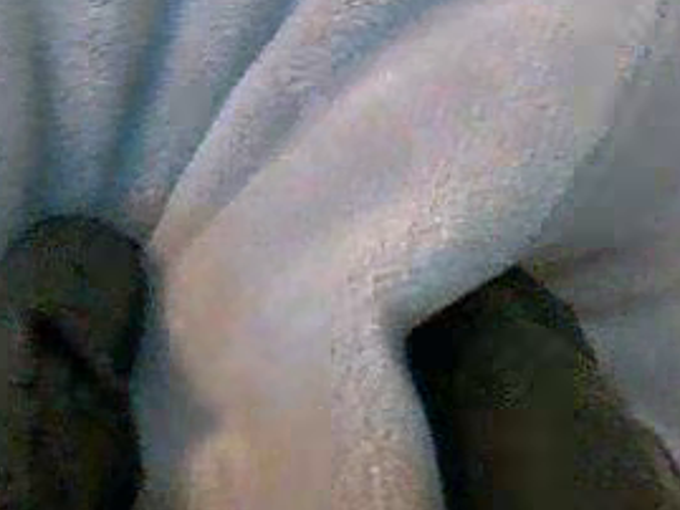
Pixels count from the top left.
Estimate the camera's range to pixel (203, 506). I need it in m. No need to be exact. 0.07 metres
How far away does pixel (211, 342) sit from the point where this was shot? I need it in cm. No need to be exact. 8 centimetres
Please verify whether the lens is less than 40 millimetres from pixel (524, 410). no
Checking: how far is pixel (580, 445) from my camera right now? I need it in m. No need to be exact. 0.07 metres
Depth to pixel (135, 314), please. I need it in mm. 85 millimetres
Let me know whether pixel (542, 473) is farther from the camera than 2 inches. yes
